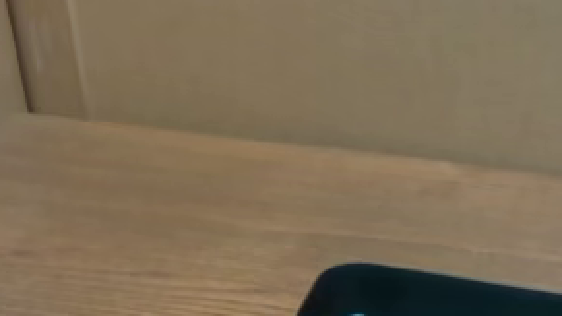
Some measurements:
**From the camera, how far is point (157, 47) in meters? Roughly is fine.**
approximately 0.70 m

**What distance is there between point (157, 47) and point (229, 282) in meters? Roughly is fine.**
approximately 0.35 m

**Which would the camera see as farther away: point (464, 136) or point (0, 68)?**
point (0, 68)

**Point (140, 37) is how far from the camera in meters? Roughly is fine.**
approximately 0.71 m

